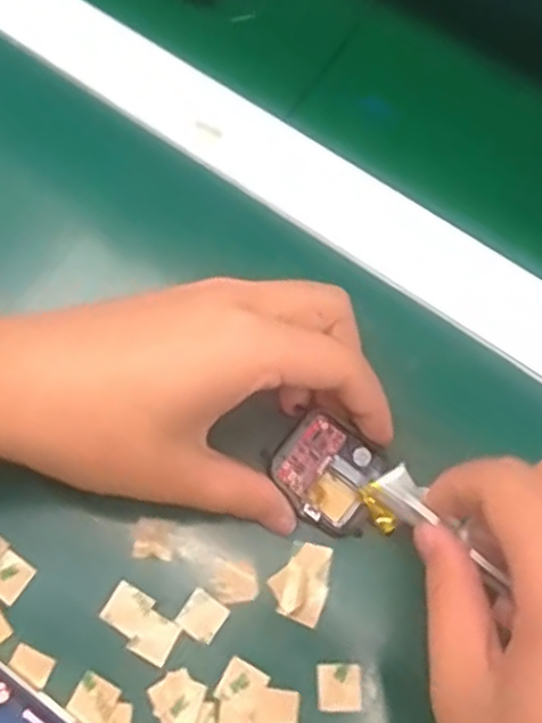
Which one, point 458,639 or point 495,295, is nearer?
point 458,639

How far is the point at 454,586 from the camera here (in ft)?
0.800

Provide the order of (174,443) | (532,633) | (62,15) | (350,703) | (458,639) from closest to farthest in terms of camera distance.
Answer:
1. (532,633)
2. (458,639)
3. (174,443)
4. (350,703)
5. (62,15)

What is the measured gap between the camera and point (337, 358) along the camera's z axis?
0.271 meters

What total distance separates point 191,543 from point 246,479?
1.53 inches

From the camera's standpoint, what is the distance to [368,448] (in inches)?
11.91

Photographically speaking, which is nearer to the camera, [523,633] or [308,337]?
[523,633]

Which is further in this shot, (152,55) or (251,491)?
(152,55)

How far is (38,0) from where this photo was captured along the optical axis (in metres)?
0.616

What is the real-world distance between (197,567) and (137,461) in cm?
6.4

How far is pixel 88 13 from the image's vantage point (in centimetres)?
62.2

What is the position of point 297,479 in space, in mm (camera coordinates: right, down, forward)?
(10, 45, 295)

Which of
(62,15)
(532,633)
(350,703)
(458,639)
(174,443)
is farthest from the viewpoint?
(62,15)

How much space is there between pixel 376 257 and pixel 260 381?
1.626 feet

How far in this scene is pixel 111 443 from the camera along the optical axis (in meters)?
0.250

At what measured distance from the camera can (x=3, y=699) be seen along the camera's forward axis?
273 mm

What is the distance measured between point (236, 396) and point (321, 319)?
52 millimetres

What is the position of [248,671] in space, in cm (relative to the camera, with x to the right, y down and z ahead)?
(-0.8, 11.1, 28.5)

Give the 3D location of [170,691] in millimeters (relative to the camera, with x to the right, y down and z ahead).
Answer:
(-36, 117, 282)

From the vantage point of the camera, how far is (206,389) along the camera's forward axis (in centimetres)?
24.7

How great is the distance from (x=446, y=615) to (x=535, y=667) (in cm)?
4.2

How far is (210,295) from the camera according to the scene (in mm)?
262

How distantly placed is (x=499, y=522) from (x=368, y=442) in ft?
0.281
